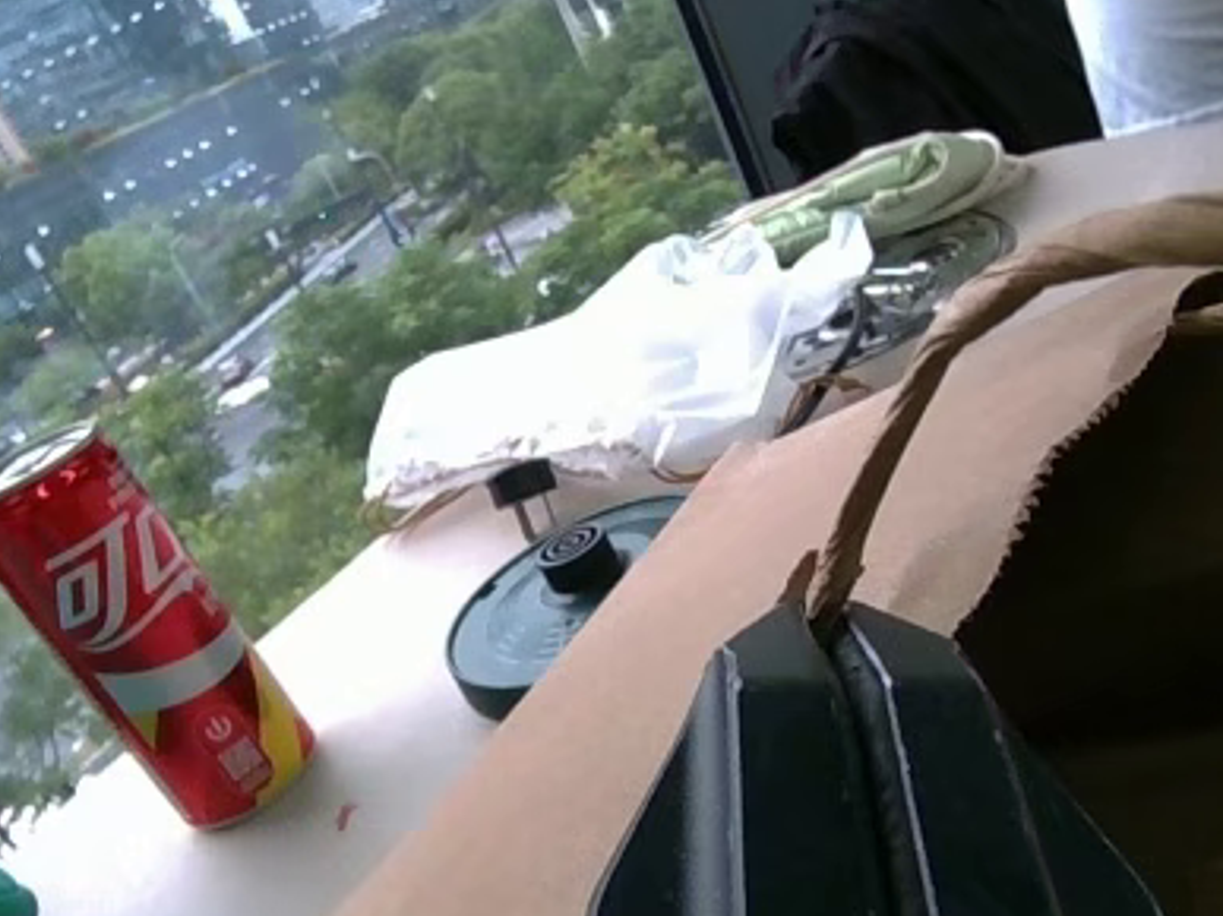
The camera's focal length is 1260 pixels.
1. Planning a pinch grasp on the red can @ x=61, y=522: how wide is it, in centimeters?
5.4 cm
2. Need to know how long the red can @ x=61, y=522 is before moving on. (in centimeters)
15.0 cm
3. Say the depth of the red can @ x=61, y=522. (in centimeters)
41.7 cm
